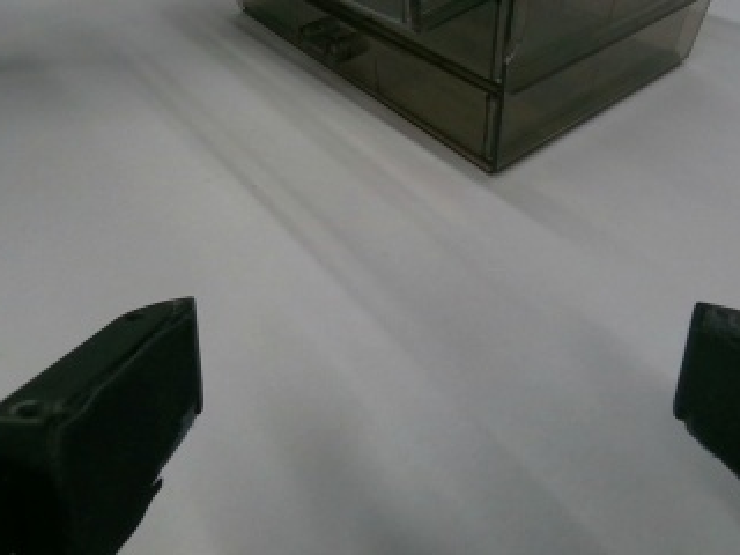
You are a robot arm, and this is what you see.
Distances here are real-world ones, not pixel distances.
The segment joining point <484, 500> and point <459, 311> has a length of 5.9 centimeters.
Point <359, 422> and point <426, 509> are 3.0 centimeters apart.
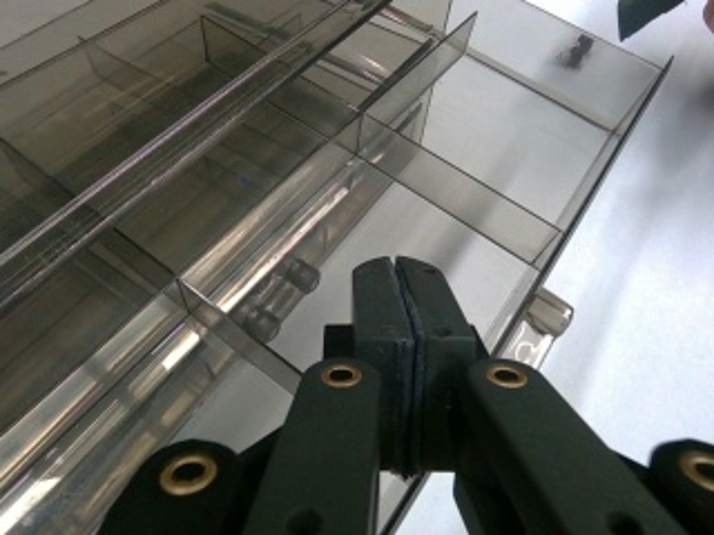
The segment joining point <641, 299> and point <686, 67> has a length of 19.3 centimeters.
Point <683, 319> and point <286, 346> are 17.6 centimeters apart.
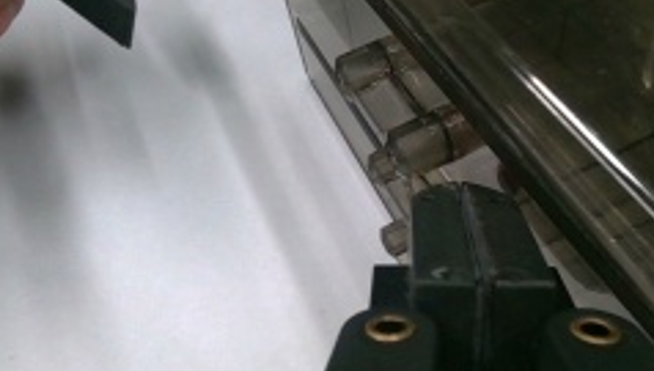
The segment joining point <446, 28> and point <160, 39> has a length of 24.0 centimeters.
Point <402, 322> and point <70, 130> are 24.3 centimeters apart.
